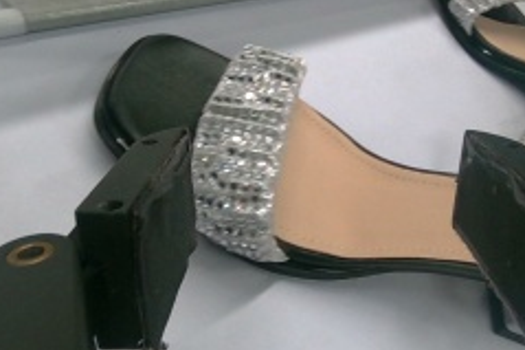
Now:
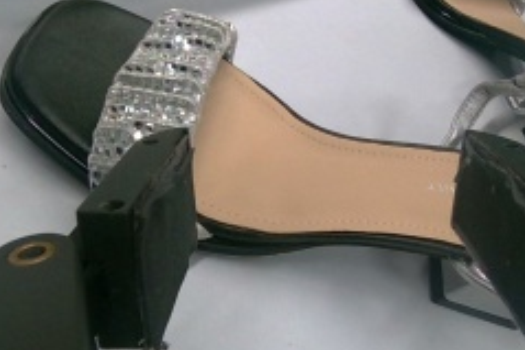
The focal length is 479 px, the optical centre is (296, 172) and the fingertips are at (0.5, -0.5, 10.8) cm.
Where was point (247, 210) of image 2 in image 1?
[321, 235]
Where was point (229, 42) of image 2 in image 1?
[301, 77]
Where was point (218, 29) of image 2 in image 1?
[293, 64]
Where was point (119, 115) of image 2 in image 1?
[212, 142]
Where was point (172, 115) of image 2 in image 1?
[261, 143]
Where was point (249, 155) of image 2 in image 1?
[322, 183]
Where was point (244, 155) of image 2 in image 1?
[316, 183]
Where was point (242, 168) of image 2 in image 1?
[317, 195]
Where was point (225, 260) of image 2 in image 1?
[300, 284]
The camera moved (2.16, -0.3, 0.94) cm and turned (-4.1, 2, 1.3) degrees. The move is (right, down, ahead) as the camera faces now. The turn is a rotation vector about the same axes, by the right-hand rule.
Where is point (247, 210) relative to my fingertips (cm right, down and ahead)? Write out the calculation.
Match in image 1: (321, 235)
Lens distortion: small
With the camera's turn undone = (321, 235) rotated by (4.1, -2, -1.3) degrees = (305, 200)
Shift in x = 305 − 247 = 58 px
Pixels from centre = 305 − 296 = 9 px
Depth = (focal length × move right − pixels from centre × move ahead) / shift = (479 × 2.16 − 9 × 0.94) / 58 = (1034.64 − 8.46) / 58 = 1026.18 / 58 = 17.7 cm
Right of the camera = (x − centre x) × depth / focal length = (247 − 296) × 17.7 / 479 = -1.8 cm
Down from the camera = (y − centre y) × depth / focal length = (210 − 172) × 17.7 / 479 = 1.4 cm
From the fingertips = (right, down, depth) − fingertips = (-1.8, 1.4, 17.7) − (0.5, -0.5, 10.8) = (-2.3, 1.9, 6.9) cm
Between the fingers? no
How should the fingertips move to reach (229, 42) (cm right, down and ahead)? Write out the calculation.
Match in image 1: (301, 77)
Lens distortion: small
With the camera's turn undone = (301, 77) rotated by (4.1, -2, -1.3) degrees = (282, 41)
Shift in x = 282 − 229 = 53 px
Pixels from centre = 282 − 296 = -14 px
Depth = (focal length × move right − pixels from centre × move ahead) / shift = (479 × 2.16 − (-14) × 0.94) / 53 = (1034.64 − (-13.16)) / 53 = 1047.8 / 53 = 19.8 cm
Right of the camera = (x − centre x) × depth / focal length = (229 − 296) × 19.8 / 479 = -2.8 cm
Down from the camera = (y − centre y) × depth / focal length = (42 − 172) × 19.8 / 479 = -5.4 cm
From the fingertips = (right, down, depth) − fingertips = (-2.8, -5.4, 19.8) − (0.5, -0.5, 10.8) = (-3.3, -4.9, 9.0) cm
Between the fingers? no
